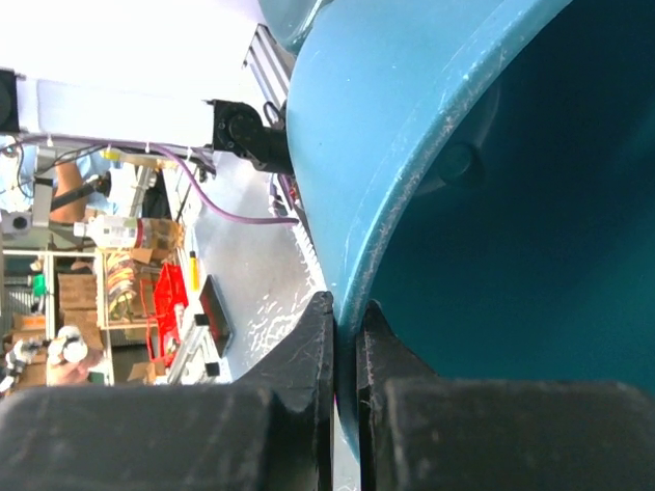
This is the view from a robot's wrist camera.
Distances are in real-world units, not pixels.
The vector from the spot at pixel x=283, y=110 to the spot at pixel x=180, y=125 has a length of 21.5 cm.
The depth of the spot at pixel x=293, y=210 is 68.2 cm.
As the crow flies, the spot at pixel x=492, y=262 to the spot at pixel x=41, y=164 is 88.2 cm.
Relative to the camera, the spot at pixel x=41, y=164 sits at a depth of 85.1 cm.
